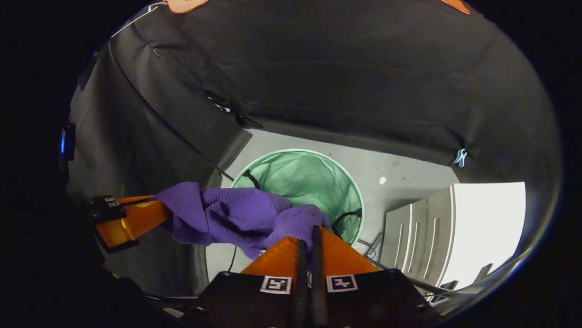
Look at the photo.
### Please report the distance between the lens and the spot at pixel (399, 108). Report lengths in centimetres.
64.3 centimeters

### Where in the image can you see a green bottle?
This photo doesn't show any green bottle.

### Which one is farther, camera-wise: the purple garment at (231, 213) or the spot at pixel (246, 99)?
the spot at pixel (246, 99)

### Check: the laundry hamper at (299, 176) nearer than 100 centimeters to camera?
yes

### What distance is the spot at pixel (239, 38) from the camera at (centimetres)?
45.4 centimeters

